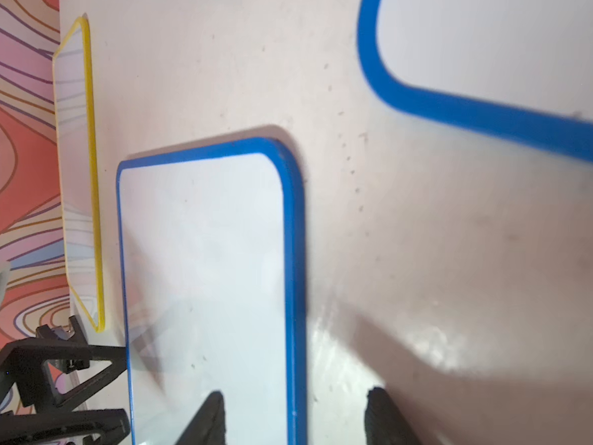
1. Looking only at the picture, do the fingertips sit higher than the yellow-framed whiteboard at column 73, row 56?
no
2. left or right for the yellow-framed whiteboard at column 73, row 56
left
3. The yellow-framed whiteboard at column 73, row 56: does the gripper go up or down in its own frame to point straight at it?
up
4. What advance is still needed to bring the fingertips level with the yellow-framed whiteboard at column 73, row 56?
331 millimetres
